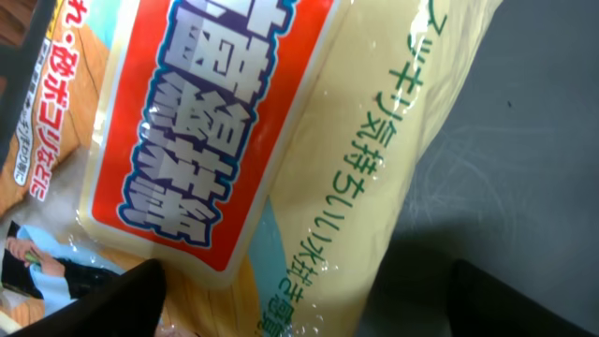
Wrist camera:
how far is it the spot at column 113, row 61 to the spot at column 353, row 221
Use cm. Roughly is fine.
7
More than 5 cm between the camera and the spot at column 64, row 227? Reply YES or NO.
YES.
For the log: distance between the spot at column 315, row 172 and the spot at column 65, row 82? Use cm. Roughly is fine.
7
The spot at column 113, row 61: more than 4.4 cm from the lens or not? Reply YES or NO.
YES.
Report the depth value at the spot at column 315, row 172. Use cm. Roughly is fine.
7
